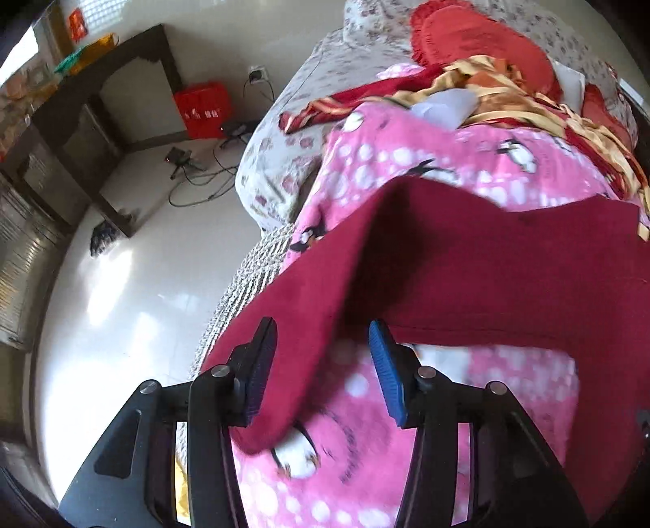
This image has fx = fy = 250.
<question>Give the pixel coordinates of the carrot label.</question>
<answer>I can't answer that: there isn't a carrot label in the photo.</answer>
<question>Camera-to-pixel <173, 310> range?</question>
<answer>Its depth is about 760 millimeters.</answer>
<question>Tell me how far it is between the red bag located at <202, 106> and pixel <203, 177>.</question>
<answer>The distance is about 411 millimeters.</answer>
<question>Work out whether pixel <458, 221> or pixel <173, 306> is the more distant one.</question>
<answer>My answer is pixel <173, 306>.</answer>
